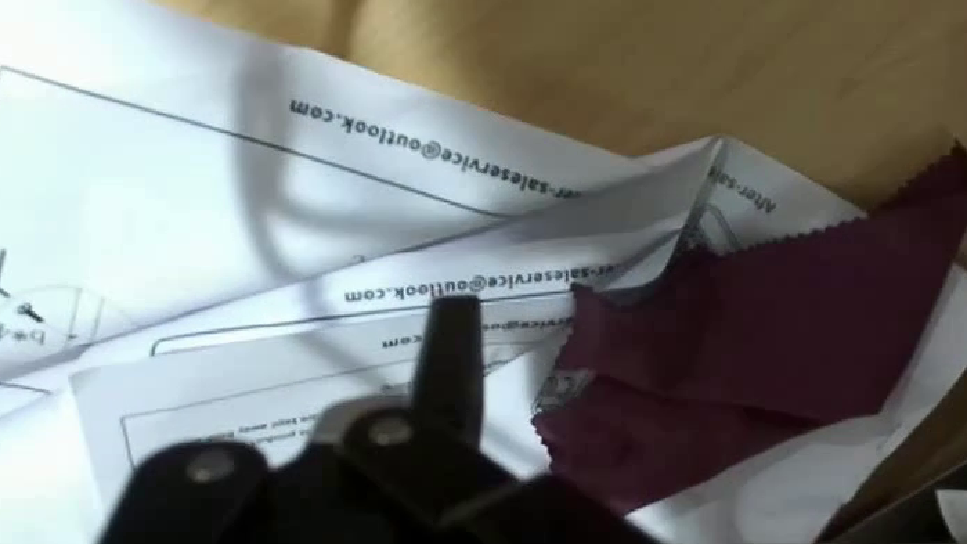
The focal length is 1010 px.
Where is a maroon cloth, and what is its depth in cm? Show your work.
Position in the image: (760, 352)
Edge pixels: (534, 423), (947, 272)
Apparent span = √((947 - 534)² + (423 - 272)²) = 440 px
Physical span ≈ 13.1 cm
Distance from the camera = focal length · physical span / apparent span = 1010 · 13.1 / 440 = 30.1 cm
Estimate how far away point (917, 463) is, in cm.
33.9
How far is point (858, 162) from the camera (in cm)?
29.6
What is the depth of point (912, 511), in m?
0.337
